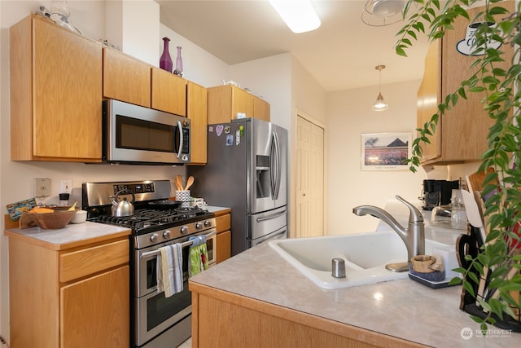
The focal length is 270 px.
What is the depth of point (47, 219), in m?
1.580
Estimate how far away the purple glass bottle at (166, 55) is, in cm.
243.9
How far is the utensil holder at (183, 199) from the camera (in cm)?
258.8
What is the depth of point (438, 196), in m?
2.545
